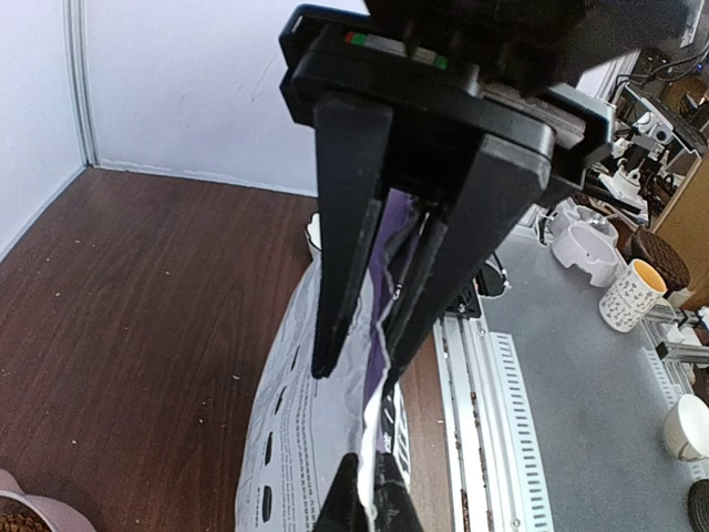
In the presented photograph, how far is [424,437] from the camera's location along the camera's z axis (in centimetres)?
39.7

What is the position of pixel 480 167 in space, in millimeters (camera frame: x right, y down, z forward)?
(29, -28, 89)

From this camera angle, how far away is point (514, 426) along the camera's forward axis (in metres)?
0.426

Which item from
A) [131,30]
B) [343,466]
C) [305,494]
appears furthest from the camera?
[131,30]

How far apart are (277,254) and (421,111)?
1.612 ft

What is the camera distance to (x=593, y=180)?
112.4 centimetres

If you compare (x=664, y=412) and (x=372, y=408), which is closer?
(x=372, y=408)

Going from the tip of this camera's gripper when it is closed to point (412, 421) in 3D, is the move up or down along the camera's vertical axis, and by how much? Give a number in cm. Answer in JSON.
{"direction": "down", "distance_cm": 11.4}

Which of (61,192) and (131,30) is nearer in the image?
(131,30)

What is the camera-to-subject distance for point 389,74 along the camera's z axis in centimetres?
8.7

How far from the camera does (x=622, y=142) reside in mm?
992

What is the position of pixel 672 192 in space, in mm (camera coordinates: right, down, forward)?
(3497, -963, 3160)

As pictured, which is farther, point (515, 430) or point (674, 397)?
point (674, 397)

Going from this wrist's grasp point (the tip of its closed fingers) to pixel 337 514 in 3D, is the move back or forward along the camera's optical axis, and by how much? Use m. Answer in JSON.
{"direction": "back", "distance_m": 0.029}

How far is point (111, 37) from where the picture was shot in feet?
1.614

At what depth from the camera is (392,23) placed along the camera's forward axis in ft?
0.276

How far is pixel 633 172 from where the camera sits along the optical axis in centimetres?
103.2

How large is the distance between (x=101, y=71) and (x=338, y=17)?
0.755 m

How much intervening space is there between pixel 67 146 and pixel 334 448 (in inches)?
32.04

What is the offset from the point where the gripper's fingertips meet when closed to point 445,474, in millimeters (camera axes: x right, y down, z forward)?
(89, 166, 275)

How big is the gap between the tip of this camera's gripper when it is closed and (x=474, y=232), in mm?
70

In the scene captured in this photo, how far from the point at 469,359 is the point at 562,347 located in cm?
18.4

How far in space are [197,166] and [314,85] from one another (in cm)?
71.0

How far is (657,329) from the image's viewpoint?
0.634 metres

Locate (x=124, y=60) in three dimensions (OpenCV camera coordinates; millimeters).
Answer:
(-458, -414, 529)

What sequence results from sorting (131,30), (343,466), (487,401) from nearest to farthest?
(343,466), (487,401), (131,30)

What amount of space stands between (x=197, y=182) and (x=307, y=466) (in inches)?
25.43
